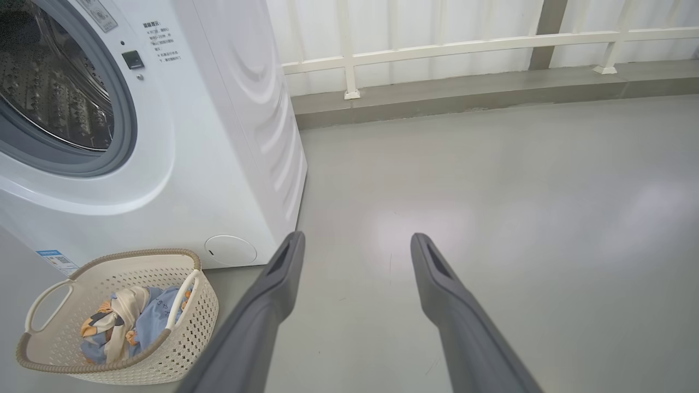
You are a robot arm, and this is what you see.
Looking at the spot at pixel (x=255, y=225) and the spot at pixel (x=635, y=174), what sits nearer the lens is the spot at pixel (x=255, y=225).
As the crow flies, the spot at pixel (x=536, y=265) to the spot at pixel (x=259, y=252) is 58 centimetres.
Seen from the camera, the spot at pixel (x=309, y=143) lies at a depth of 111 centimetres.
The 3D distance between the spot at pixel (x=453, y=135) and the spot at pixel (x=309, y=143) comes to 56 centimetres.
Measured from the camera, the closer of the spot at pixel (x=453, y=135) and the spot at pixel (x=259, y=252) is the spot at pixel (x=259, y=252).
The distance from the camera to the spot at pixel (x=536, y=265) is 55 centimetres.
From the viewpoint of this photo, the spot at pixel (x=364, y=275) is 58 centimetres away.
